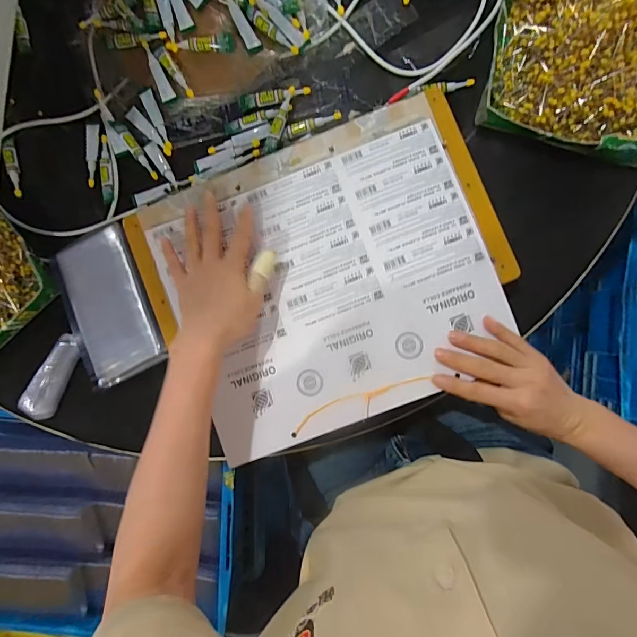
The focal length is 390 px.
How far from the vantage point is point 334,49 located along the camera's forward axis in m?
0.453

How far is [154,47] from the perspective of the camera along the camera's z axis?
45.0 centimetres

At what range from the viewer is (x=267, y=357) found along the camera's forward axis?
0.406m

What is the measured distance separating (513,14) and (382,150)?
214 millimetres

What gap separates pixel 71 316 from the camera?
0.435 metres

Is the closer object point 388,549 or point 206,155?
point 388,549

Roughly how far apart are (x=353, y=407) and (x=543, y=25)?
45.0 centimetres

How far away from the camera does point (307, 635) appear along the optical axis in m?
0.210

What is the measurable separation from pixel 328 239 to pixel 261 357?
14.3 centimetres

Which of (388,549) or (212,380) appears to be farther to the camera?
(212,380)

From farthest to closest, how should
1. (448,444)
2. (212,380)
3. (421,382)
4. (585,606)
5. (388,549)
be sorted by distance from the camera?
(448,444), (421,382), (212,380), (388,549), (585,606)

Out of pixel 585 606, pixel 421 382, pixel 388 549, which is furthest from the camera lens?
pixel 421 382

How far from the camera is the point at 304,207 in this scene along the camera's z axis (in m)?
0.410

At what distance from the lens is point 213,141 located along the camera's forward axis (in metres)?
0.452

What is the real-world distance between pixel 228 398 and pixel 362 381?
0.141m

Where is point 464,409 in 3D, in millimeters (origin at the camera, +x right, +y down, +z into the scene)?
(184, 115, 486)

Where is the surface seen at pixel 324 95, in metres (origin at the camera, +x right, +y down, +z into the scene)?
(0.007, -0.261, 0.452)

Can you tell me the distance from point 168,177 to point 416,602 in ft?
1.499

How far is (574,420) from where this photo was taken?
1.175ft

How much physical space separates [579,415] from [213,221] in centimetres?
40.1

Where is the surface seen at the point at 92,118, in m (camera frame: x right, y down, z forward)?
(-0.267, -0.236, 0.455)

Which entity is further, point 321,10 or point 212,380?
point 321,10

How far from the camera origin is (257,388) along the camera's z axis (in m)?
0.406
